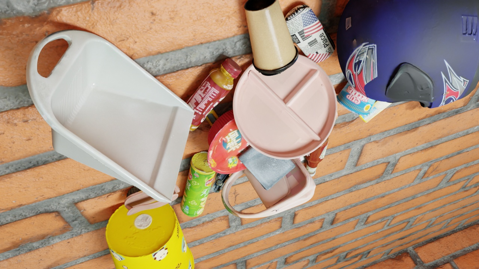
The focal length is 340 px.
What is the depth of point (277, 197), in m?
0.868
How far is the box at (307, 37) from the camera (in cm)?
71.2
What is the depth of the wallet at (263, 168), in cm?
84.3
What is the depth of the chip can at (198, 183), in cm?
94.9
